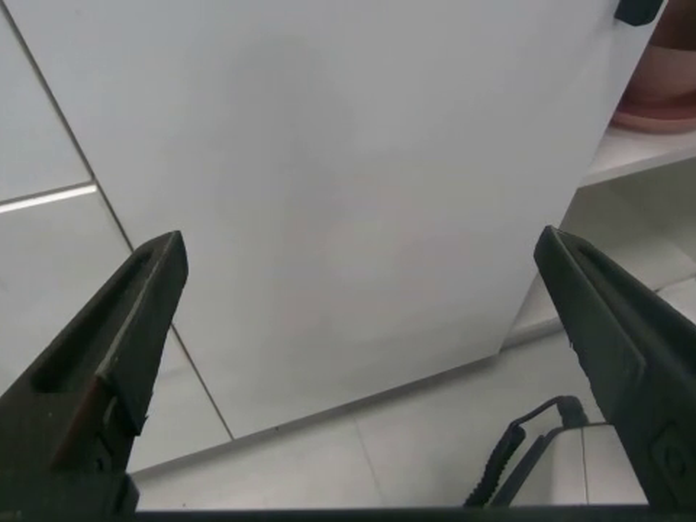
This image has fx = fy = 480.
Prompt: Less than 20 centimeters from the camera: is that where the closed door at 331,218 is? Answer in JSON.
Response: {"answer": false}

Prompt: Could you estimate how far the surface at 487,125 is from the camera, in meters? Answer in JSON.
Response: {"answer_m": 0.331}

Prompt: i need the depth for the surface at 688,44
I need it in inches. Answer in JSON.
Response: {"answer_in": 21.9}

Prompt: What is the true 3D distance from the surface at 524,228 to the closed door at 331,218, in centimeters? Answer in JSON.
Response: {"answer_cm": 20.7}

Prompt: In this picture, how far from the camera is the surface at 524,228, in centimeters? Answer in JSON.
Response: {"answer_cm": 45.2}

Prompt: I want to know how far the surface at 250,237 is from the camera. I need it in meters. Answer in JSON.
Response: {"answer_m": 0.331}

